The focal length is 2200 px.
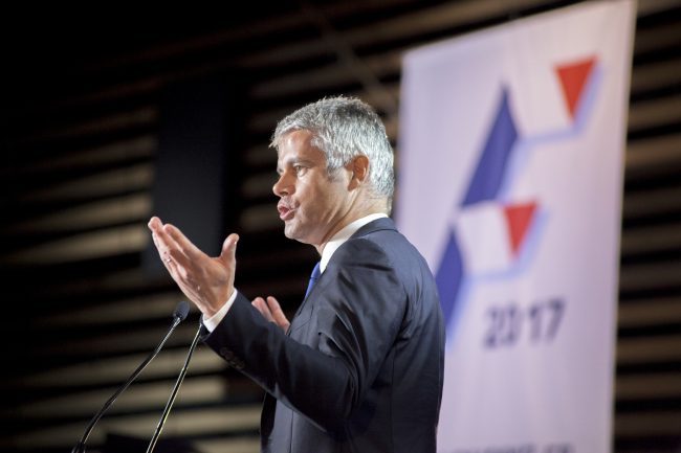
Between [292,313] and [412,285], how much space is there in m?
8.54

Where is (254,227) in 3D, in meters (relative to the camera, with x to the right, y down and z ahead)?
(-0.55, 0.01, 13.93)

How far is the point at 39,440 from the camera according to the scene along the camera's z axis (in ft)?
48.9

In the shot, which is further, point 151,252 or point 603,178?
point 151,252

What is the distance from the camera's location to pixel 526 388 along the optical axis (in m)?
9.12

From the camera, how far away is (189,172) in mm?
13906

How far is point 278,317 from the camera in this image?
584 centimetres

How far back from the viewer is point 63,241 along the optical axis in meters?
15.7

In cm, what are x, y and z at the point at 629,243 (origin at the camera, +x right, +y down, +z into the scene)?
(141, 8, 1073)

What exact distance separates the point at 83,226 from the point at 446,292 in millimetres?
6169

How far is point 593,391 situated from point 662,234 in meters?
2.06

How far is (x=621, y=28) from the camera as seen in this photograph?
941 cm

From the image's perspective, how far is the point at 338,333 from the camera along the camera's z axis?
14.4 feet

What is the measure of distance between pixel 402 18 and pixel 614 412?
140 inches

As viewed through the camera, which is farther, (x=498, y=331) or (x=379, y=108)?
(x=379, y=108)

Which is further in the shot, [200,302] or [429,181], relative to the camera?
[429,181]

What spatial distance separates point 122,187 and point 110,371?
1.51 metres

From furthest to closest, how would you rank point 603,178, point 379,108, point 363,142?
1. point 379,108
2. point 603,178
3. point 363,142

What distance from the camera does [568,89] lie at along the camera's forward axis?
9.59 m

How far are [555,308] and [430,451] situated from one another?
4.56 meters

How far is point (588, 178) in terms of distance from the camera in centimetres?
923

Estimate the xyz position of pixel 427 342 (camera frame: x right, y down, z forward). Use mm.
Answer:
(190, 253, 4773)

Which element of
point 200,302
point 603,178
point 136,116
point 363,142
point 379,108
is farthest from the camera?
point 136,116
